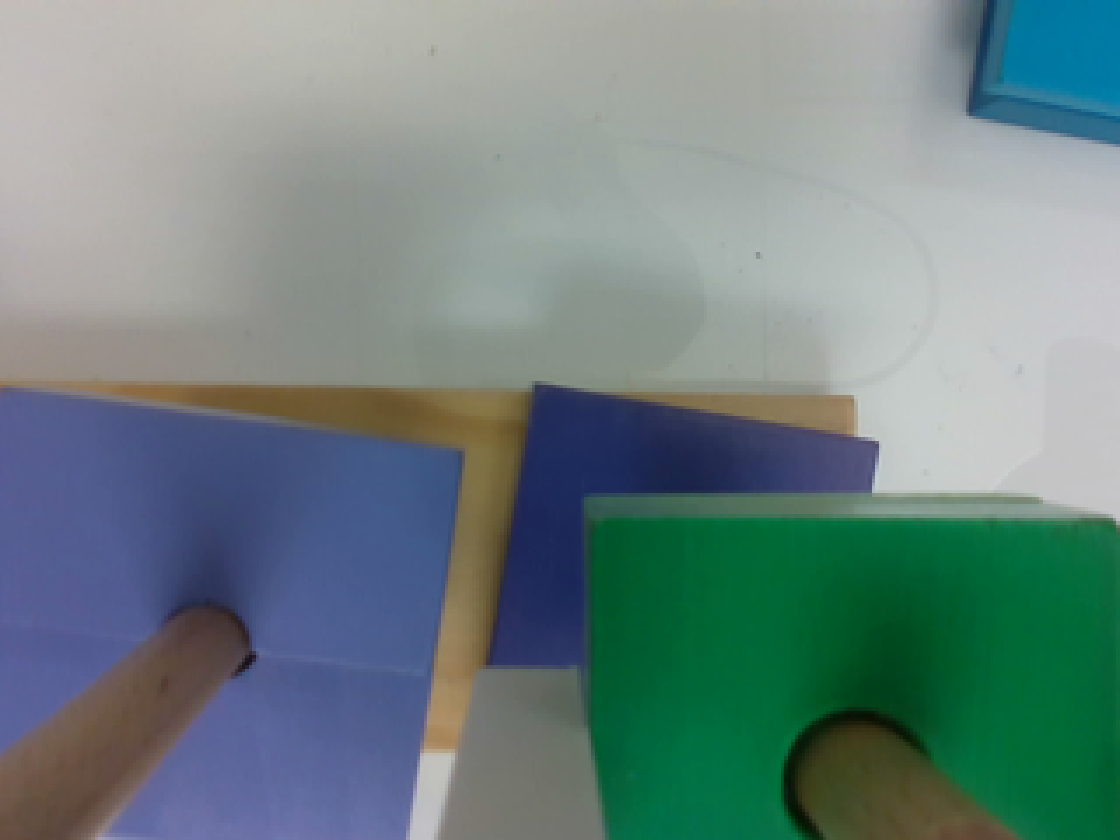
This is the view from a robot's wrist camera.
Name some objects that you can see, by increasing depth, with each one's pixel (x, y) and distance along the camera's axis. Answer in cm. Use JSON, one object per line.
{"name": "blue block", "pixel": [330, 551], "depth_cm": 18.3}
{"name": "blue block", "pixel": [579, 446], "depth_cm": 24.1}
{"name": "wooden peg board", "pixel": [488, 428], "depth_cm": 25.7}
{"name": "blue block", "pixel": [1041, 64], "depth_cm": 25.7}

